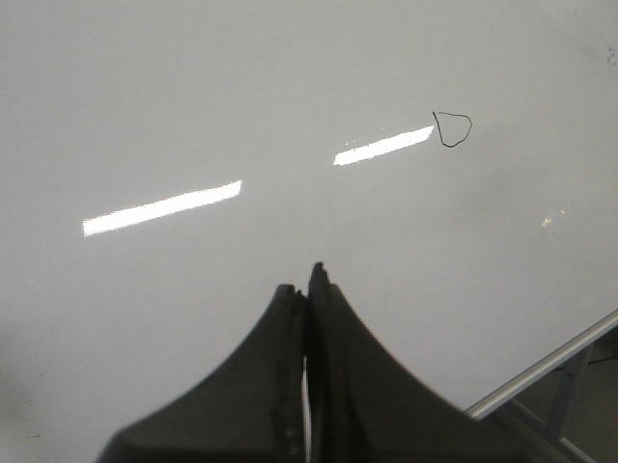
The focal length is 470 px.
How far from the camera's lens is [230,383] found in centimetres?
7.5

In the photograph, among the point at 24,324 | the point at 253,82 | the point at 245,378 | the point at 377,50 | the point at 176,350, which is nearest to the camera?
the point at 245,378

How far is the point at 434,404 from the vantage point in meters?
0.069

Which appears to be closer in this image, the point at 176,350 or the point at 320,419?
the point at 320,419

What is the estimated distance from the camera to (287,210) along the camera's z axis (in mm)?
426

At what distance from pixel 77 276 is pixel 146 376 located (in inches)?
3.58

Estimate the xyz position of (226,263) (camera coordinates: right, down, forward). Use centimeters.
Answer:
(-7.0, 4.5, 39.6)

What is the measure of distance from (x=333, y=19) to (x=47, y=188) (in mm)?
309

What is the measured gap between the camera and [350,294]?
44.2 cm

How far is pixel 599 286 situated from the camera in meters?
0.606

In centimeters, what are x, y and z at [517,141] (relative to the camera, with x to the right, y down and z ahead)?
(24.5, -8.1, 56.3)

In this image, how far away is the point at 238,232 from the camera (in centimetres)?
40.4

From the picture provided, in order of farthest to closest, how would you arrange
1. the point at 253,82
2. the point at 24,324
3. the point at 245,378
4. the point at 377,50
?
the point at 377,50 > the point at 253,82 > the point at 24,324 > the point at 245,378

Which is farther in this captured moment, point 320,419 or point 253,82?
point 253,82

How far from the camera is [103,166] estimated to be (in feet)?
1.197

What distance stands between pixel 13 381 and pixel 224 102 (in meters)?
0.262

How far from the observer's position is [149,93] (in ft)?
1.272

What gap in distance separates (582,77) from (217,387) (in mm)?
706

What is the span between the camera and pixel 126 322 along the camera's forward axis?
0.358m

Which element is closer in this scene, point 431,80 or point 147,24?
point 147,24

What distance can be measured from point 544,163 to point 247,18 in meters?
0.388

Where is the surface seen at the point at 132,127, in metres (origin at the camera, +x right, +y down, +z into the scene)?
(-0.141, -0.065, 0.378)

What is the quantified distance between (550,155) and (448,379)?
0.991 feet
